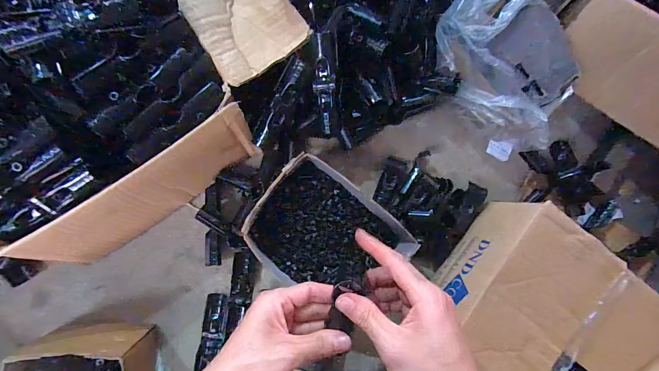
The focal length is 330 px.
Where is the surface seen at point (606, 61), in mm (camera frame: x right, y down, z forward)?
(453, -203, 537)

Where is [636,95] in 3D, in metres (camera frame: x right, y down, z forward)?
(0.504, -0.148, 0.540)

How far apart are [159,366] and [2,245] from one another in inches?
10.04

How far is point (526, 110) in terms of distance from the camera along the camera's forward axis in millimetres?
478

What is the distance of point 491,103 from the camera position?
1.592 ft

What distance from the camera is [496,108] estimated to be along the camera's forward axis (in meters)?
0.48

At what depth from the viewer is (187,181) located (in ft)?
1.50

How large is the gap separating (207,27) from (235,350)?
358mm

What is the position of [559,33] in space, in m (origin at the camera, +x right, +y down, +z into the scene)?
(0.375, -0.248, 0.535)

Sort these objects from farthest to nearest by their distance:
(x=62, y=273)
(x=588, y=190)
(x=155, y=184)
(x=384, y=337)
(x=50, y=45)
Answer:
1. (x=588, y=190)
2. (x=62, y=273)
3. (x=155, y=184)
4. (x=50, y=45)
5. (x=384, y=337)

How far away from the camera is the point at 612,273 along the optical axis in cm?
42.7

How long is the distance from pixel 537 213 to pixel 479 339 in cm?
17.3

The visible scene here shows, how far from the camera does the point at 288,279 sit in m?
0.48

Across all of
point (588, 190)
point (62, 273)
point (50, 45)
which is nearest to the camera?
point (50, 45)

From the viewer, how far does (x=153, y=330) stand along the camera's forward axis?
45.8 cm

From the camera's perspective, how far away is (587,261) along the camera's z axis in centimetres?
42.4

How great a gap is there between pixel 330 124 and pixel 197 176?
202 millimetres

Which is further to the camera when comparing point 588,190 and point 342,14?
point 588,190

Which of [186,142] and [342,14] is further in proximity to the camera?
[342,14]

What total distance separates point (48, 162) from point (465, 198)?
0.55m

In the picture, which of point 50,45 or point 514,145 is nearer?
point 50,45

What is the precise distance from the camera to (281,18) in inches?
16.93

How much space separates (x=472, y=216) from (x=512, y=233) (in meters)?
0.10
